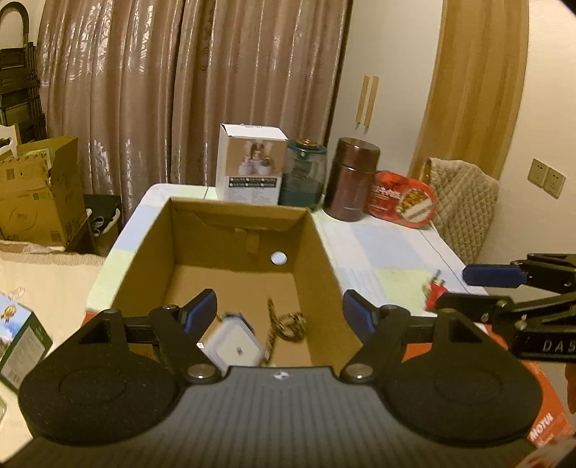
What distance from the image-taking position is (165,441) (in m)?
0.035

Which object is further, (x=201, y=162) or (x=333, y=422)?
(x=201, y=162)

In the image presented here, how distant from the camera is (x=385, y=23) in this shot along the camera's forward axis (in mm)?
811

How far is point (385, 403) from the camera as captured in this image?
0.156 feet

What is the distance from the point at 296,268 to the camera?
44.0cm

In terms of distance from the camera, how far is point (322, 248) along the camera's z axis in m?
0.328

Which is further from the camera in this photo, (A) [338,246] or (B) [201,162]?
(B) [201,162]

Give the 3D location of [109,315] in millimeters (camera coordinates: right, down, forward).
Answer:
(-64, 32, 81)

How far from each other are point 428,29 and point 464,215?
66.2cm

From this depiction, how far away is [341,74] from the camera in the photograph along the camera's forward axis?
1.279m

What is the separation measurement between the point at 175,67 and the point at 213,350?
1417 mm

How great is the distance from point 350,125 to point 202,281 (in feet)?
3.548

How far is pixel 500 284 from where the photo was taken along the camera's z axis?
0.152 meters

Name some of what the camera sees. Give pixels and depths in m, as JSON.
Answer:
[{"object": "open cardboard box", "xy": [326, 259], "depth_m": 0.310}]

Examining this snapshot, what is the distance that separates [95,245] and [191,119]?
2.844ft

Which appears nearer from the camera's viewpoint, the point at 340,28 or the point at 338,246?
the point at 338,246

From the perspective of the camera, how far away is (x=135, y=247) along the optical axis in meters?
0.453

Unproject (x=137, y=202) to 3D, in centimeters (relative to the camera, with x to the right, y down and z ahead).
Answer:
(-91.8, -16.4, 153.7)
